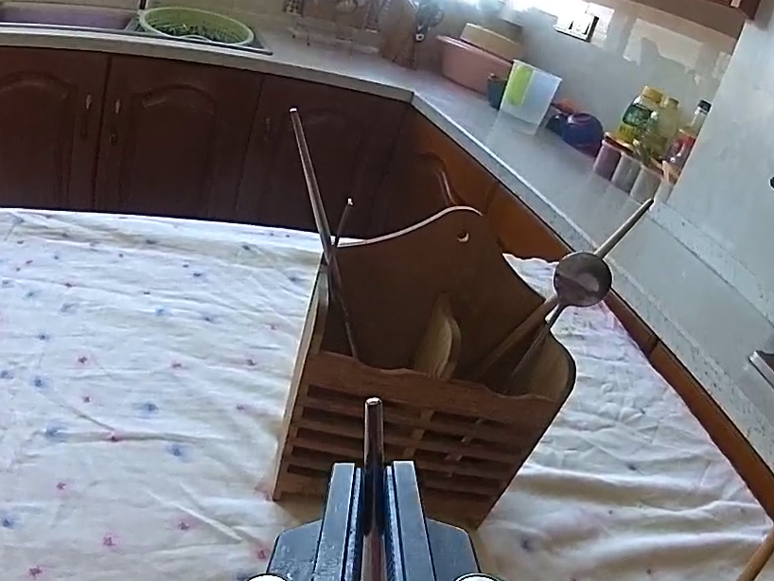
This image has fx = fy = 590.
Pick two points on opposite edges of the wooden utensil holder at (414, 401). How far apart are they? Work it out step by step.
Real size ≈ 15.3 cm
Opposite edges: (417, 468), (461, 208)
Size in the image = √((461 - 417)² + (468 - 208)²) = 264 px
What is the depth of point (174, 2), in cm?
147.2
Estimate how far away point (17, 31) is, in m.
0.987
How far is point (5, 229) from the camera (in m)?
0.487
